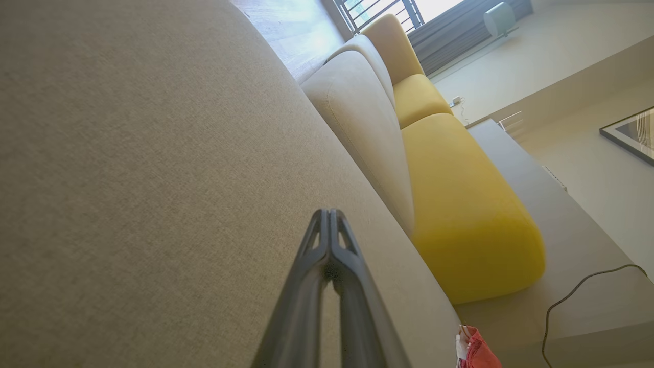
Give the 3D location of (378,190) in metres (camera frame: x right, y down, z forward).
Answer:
(0.150, -0.014, 0.737)

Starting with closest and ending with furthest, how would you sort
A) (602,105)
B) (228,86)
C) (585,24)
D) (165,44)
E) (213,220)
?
(213,220), (165,44), (228,86), (602,105), (585,24)

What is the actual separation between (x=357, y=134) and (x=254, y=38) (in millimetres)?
381

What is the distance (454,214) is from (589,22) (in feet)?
8.388

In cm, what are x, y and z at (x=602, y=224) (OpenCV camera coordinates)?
(126.8, 13.3, 109.0)

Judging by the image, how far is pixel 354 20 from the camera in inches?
133.34

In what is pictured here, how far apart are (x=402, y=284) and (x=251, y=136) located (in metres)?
0.322

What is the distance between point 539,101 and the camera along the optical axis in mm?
1690

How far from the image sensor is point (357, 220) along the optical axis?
36.0 cm

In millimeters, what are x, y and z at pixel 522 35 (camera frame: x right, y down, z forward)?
(2064, -1689, 2530)

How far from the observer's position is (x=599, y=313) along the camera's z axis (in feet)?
2.224

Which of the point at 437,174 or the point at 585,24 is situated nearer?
the point at 437,174

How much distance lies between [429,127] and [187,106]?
153.1 cm

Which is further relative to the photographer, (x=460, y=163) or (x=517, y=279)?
(x=460, y=163)

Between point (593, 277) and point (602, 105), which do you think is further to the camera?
point (602, 105)

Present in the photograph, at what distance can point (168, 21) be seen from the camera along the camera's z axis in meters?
0.226

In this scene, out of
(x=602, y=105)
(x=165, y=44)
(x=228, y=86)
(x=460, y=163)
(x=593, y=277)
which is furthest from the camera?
(x=602, y=105)

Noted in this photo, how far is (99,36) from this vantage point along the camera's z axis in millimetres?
164

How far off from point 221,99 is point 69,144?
12.9 centimetres

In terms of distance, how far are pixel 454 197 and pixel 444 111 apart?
1045 millimetres

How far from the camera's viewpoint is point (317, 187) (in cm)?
30.5

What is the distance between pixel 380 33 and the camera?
2.532m

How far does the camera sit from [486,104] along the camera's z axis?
1.943 metres
